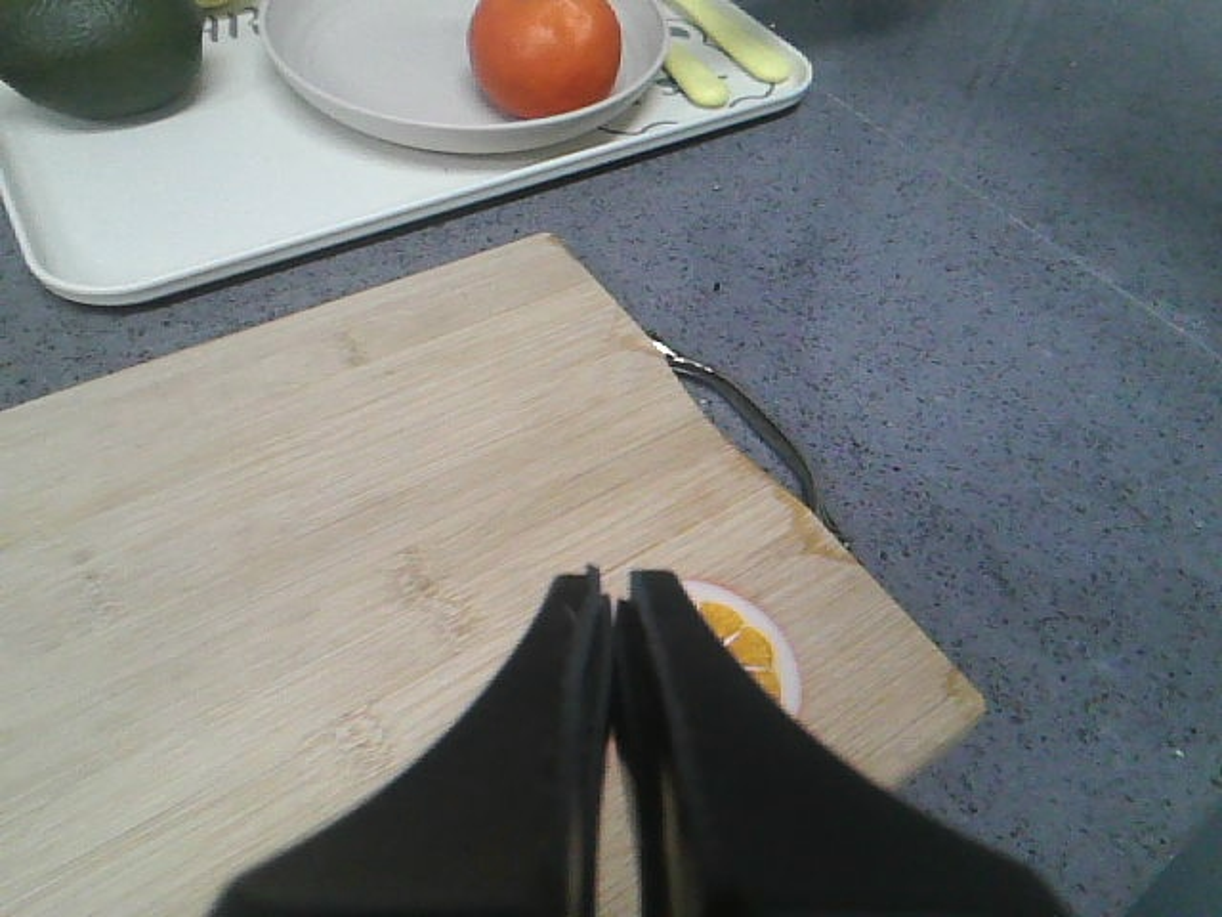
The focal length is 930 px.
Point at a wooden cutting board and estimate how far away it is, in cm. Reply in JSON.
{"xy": [287, 533], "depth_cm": 27.9}
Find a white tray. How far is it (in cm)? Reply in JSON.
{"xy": [128, 214], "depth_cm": 38.5}
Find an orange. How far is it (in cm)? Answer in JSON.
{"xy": [545, 56], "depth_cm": 41.0}
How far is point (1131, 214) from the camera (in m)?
0.450
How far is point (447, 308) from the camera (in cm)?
34.7
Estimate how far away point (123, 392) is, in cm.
30.8
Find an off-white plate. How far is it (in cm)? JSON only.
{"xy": [379, 65], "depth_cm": 47.7}
